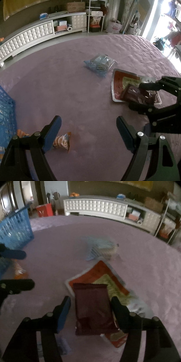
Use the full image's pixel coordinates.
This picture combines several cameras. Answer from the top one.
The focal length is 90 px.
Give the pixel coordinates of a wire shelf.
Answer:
(95, 16)

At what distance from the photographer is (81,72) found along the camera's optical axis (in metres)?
0.201

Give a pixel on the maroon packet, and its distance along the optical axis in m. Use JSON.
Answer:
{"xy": [135, 96], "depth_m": 0.166}

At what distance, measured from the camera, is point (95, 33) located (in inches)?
51.50

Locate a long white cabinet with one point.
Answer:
[24, 37]

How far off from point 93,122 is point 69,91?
0.253 feet

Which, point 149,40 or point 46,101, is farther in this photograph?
point 149,40

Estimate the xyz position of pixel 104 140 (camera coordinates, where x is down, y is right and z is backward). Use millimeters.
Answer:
(85, 25, -126)

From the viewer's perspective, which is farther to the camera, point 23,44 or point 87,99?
point 23,44

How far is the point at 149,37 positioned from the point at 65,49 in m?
1.781

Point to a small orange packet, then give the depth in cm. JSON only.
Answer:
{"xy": [62, 140], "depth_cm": 10.8}

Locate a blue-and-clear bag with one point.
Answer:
[99, 65]

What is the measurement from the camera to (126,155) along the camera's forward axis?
0.110 meters

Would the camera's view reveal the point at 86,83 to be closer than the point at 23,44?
Yes

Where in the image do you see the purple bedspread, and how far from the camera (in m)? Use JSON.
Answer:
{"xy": [73, 90], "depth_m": 0.173}

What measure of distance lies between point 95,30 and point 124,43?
1.332 metres

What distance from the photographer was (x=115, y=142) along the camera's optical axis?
12.5cm

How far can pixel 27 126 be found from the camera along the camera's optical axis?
0.124m

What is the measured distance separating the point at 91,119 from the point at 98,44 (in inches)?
10.12

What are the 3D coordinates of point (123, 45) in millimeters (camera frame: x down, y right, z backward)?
(-186, 137, -297)

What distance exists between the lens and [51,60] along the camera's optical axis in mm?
221

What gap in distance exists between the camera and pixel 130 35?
0.384 meters

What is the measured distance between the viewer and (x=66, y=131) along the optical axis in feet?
0.427
